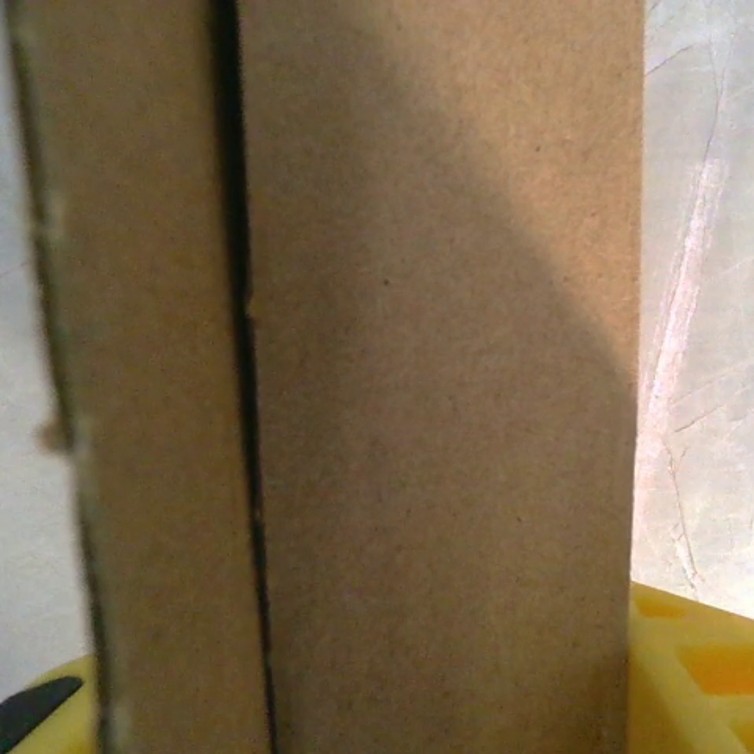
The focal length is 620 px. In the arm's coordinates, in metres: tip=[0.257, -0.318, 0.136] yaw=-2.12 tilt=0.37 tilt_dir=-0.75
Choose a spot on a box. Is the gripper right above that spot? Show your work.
Box: at (336, 239)
Where the gripper would land: (461, 612)
Gap right in the picture ~ -0.014 m
Gap up in the picture ~ 0.051 m
Picture right, in the arm's axes = (cos(yaw), sin(yaw)) = (cos(-2.12), sin(-2.12)) = (-0.522, -0.853)
Picture up, in the arm's axes = (-sin(yaw), cos(yaw)) = (0.853, -0.522)
Move = gap right * picture right + gap up * picture up = -0.014 * (-0.522, -0.853) + 0.051 * (0.853, -0.522) = (0.051, -0.015) m
Target = tip + move = (0.257, -0.318) + (0.051, -0.015) = (0.308, -0.333) m
Distance to move = sqrt(0.051**2 + (-0.015)**2) = 0.053 m
Lined up (within 0.02 m)? 0.053 >= 0.02, so no
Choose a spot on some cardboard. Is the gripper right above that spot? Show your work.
Cardboard: at (445, 148)
Where the gripper would land: (461, 612)
Gap right in the picture ~ -0.003 m
Gap up in the picture ~ 0.060 m
Picture right, in the arm's axes = (cos(yaw), sin(yaw)) = (cos(-2.12), sin(-2.12)) = (-0.522, -0.853)
Picture up, in the arm's axes = (-sin(yaw), cos(yaw)) = (0.853, -0.522)
Move = gap right * picture right + gap up * picture up = -0.003 * (-0.522, -0.853) + 0.060 * (0.853, -0.522) = (0.053, -0.029) m
Target = tip + move = (0.257, -0.318) + (0.053, -0.029) = (0.310, -0.347) m
Distance to move = sqrt(0.053**2 + (-0.029)**2) = 0.060 m
Lined up (within 0.02 m)? 0.060 >= 0.02, so no
